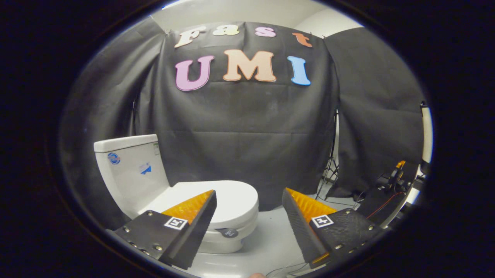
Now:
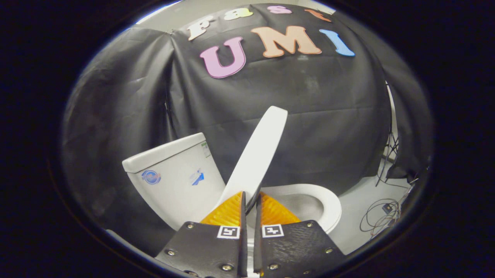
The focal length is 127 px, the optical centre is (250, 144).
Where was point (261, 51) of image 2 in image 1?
[222, 74]
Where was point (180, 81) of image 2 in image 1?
[151, 85]
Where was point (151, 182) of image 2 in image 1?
[112, 162]
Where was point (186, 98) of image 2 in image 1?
[151, 102]
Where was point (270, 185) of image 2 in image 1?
hidden
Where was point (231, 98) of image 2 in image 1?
[186, 110]
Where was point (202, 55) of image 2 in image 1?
[177, 65]
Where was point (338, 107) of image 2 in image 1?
[274, 130]
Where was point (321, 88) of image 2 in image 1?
[262, 113]
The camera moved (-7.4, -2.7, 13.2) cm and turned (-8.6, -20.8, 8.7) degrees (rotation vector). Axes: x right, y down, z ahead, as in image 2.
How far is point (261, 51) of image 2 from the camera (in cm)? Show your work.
Match in image 1: (222, 74)
Lens distortion: too large to triangulate
Depth by eye ~ 53.0 cm
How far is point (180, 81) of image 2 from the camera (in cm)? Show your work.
Match in image 1: (151, 85)
Lens distortion: too large to triangulate
Depth by eye ~ 68.7 cm
